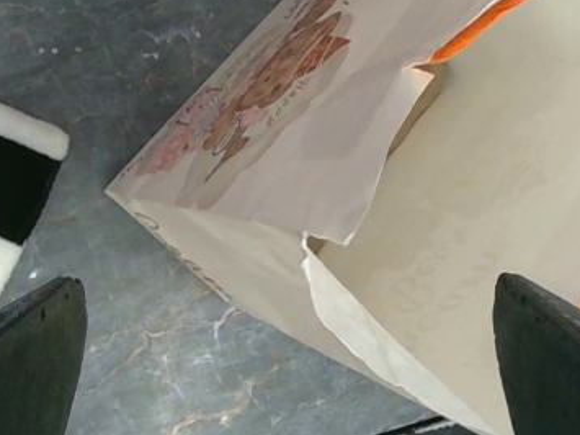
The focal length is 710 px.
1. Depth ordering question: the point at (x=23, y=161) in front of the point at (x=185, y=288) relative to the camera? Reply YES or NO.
YES
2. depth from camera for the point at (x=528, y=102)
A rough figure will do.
The point at (x=528, y=102) sits about 0.37m away.
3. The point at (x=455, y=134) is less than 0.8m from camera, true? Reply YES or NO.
YES
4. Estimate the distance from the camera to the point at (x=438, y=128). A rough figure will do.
That's 0.41m.
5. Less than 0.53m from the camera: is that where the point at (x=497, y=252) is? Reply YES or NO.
YES
